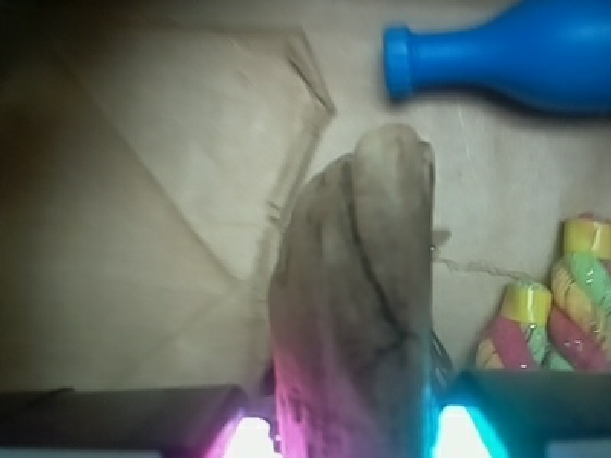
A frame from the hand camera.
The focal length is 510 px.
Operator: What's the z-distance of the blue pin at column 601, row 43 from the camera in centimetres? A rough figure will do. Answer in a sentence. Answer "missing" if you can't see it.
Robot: Relative to the camera, the blue pin at column 601, row 43 sits at a depth of 12 cm.
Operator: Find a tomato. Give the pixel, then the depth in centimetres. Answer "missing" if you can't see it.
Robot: missing
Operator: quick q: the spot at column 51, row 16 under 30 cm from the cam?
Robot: yep
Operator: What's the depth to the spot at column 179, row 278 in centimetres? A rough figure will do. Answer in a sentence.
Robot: The spot at column 179, row 278 is at a depth of 15 cm.
